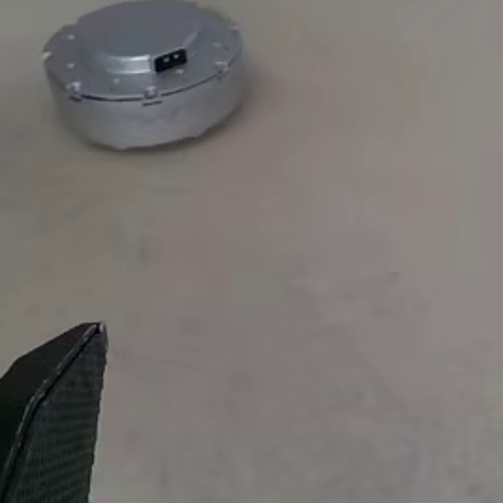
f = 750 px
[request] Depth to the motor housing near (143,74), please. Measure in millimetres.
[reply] 323 millimetres
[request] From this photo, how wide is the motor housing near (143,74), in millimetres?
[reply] 89 millimetres
